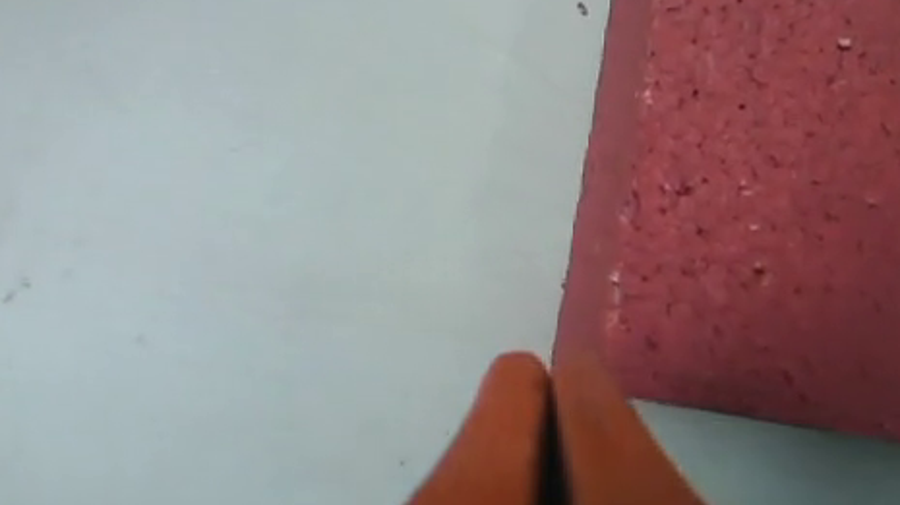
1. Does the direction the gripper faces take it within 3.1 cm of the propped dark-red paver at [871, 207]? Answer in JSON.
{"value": false}
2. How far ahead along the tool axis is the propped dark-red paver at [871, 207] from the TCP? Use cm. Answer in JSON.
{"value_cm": 7}
